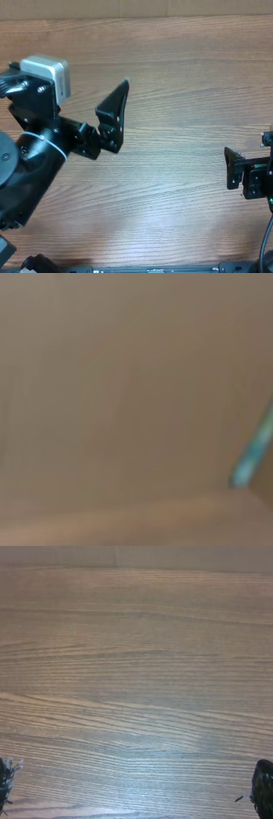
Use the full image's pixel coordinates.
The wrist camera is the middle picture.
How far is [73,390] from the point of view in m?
0.698

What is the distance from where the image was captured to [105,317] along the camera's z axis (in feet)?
2.173

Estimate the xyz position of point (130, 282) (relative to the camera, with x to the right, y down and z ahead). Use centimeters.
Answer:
(-1.3, -20.9, 65.4)

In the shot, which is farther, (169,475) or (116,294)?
(169,475)

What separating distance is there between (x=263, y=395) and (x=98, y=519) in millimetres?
505

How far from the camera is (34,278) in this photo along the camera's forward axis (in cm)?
56.9

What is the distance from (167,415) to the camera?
85.9cm

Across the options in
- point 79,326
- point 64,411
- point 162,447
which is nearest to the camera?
point 79,326

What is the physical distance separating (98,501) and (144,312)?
0.439m

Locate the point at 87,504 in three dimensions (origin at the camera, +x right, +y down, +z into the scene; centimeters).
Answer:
(-11.5, 21.8, 86.7)

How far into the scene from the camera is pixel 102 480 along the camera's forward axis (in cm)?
85.7

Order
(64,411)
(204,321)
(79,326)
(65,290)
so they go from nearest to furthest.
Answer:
(65,290) → (79,326) → (64,411) → (204,321)

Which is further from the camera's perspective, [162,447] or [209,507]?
[209,507]

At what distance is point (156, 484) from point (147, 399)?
262mm

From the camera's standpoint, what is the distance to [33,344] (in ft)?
2.020

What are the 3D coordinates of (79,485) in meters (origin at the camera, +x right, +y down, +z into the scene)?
(-0.125, 0.166, 0.826)

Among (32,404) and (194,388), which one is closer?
(32,404)

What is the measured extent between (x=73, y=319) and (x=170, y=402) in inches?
12.02

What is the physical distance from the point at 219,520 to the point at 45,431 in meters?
0.525

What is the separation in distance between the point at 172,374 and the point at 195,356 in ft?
0.195

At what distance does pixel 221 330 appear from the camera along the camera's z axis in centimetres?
81.3

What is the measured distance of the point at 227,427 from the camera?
1.000m

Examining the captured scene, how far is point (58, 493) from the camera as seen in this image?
2.634 ft
